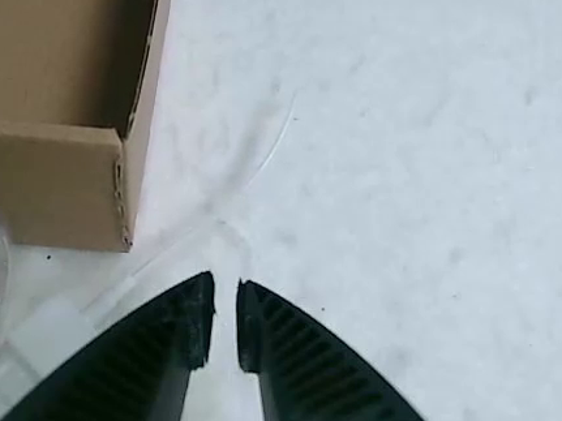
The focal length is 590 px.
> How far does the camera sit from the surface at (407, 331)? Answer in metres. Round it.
0.18 m
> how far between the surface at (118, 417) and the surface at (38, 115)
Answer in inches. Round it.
6 in
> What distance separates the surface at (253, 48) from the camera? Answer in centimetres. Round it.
24 cm
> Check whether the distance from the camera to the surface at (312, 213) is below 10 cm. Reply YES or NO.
NO
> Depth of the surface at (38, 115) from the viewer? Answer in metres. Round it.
0.20 m
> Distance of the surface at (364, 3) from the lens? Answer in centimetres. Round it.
27 cm
